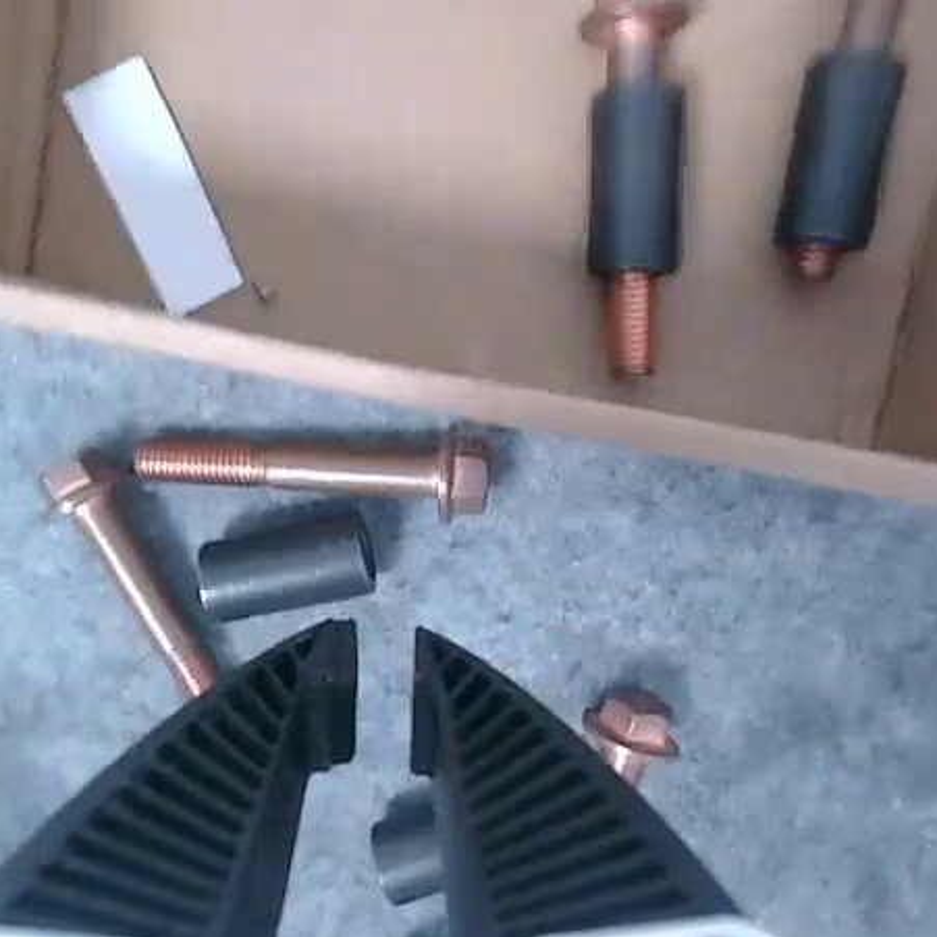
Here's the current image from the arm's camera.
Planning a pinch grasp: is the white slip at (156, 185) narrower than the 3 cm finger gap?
Yep.
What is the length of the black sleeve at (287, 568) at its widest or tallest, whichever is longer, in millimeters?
I make the black sleeve at (287, 568) about 36 mm.
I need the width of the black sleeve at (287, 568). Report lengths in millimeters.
17 mm, roughly.
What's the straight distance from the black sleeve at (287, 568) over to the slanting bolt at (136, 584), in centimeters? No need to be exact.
About 3 cm.
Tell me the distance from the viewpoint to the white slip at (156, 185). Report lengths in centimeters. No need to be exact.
Somewhere near 19 cm.
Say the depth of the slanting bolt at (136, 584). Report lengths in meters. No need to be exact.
The depth is 0.20 m.
